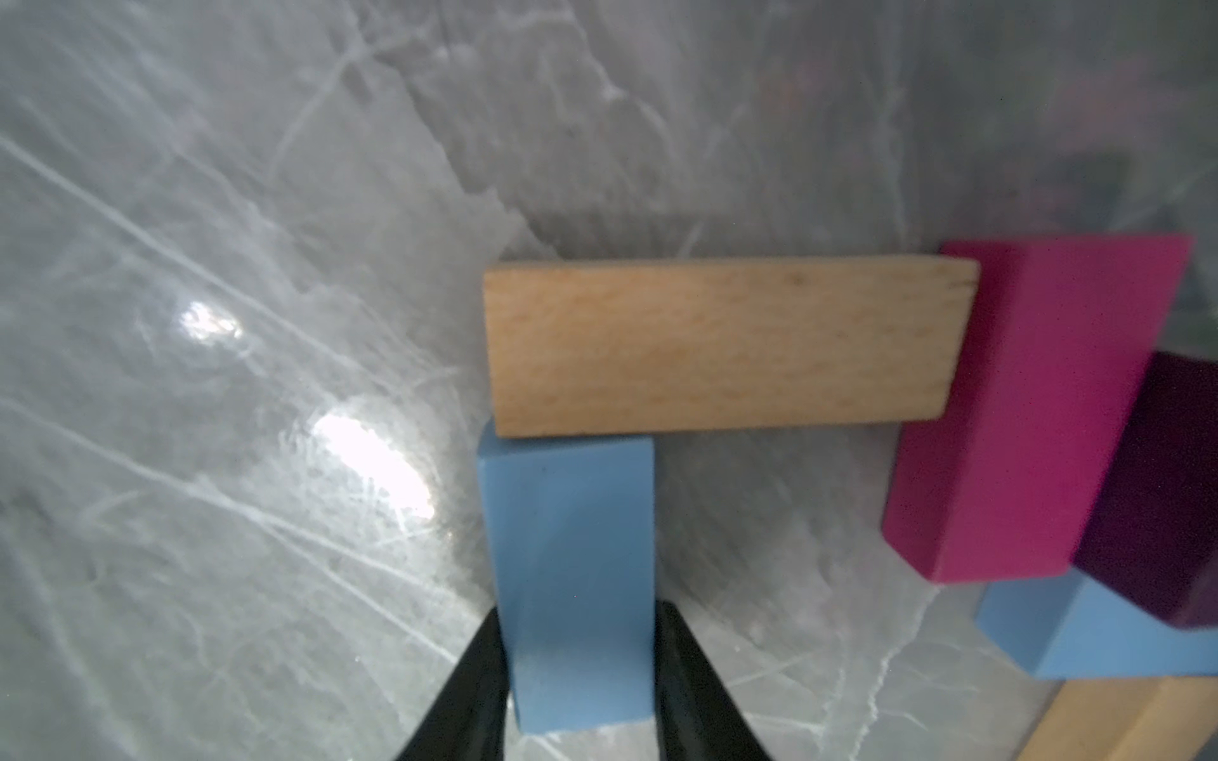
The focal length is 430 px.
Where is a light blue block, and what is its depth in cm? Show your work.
Position in the image: (568, 493)
Edge pixels: (495, 577), (654, 576)
Size in the image = sqrt((654 - 495)^2 + (577 - 576)^2) = 159 px
Physical size: about 2.8 cm
Distance = focal length * physical size / size in the image = 430 * 2.8 / 159 = 7.6 cm
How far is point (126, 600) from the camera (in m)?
0.084
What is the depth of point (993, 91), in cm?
6.8
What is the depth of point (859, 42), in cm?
6.5
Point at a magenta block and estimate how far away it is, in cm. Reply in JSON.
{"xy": [1000, 468], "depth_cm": 7.4}
